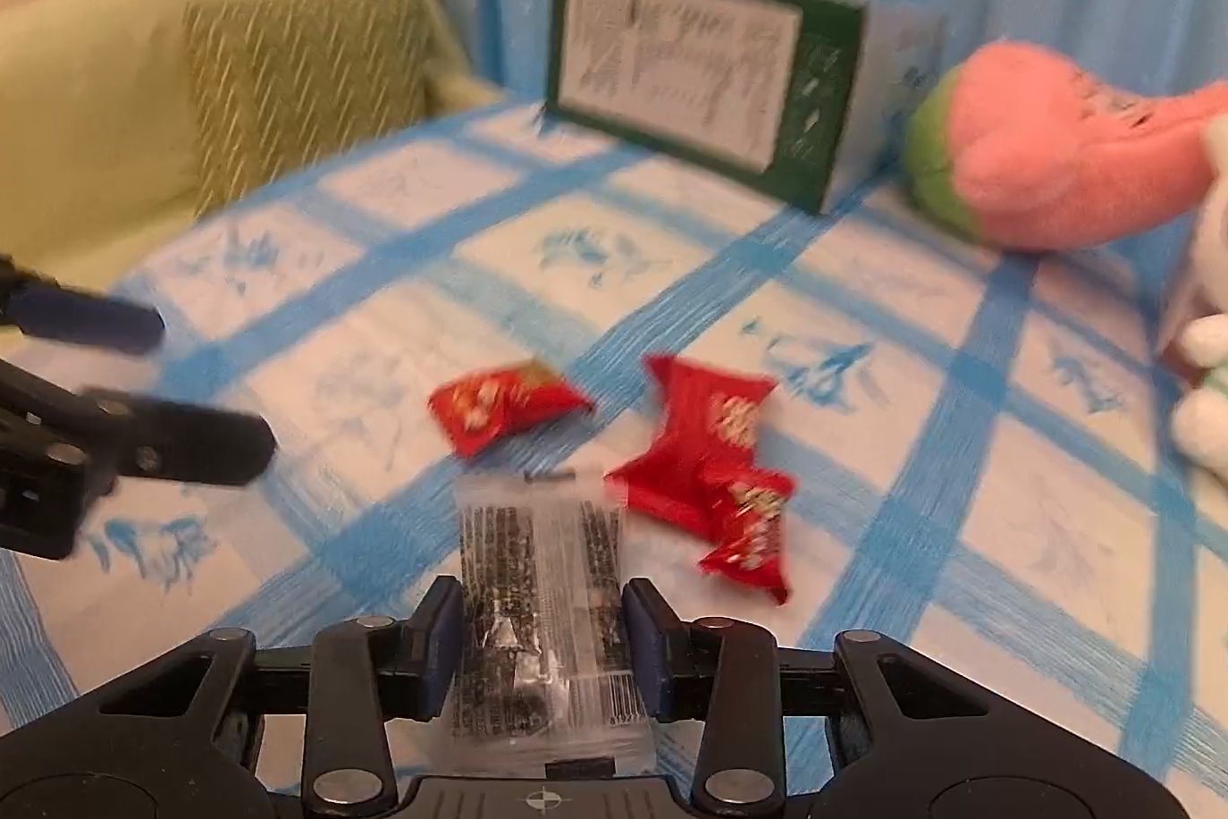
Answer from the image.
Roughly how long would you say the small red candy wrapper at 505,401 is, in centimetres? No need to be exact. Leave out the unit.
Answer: 4
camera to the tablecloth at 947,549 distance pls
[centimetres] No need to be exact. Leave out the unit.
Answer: 19
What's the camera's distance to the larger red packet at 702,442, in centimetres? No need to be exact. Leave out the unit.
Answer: 19
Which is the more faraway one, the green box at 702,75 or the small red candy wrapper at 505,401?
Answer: green box
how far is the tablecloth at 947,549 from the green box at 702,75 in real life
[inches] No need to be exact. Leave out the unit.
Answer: 11
